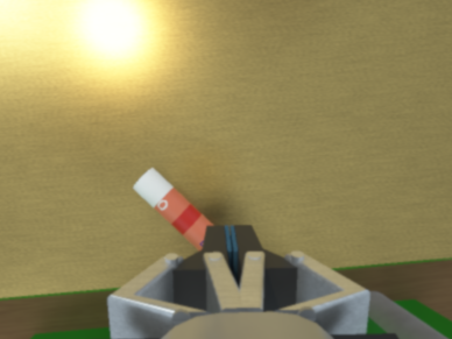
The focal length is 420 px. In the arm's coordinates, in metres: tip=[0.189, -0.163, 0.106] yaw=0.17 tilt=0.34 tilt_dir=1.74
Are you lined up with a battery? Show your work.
Battery: pixel (172, 206)
Where the gripper would land: (220, 222)
Error right in the picture ≈ -0.029 m
Error up in the picture ≈ 0.012 m
Picture right, in the arm's axes = (cos(yaw), sin(yaw)) = (cos(0.17), sin(0.17)) = (0.986, 0.169)
Picture up, in the arm's axes = (-sin(yaw), cos(yaw)) = (-0.169, 0.986)
Move = error right × picture right + error up × picture up = -0.029 × (0.986, 0.169) + 0.012 × (-0.169, 0.986) = (-0.031, 0.007) m
New position = tip + move = (0.189, -0.163) + (-0.031, 0.007) = (0.158, -0.156) m
Length of the move = √((-0.031)² + 0.007²) = 0.032 m
Lined up (within 0.02 m)? 0.032 ≥ 0.02, so no
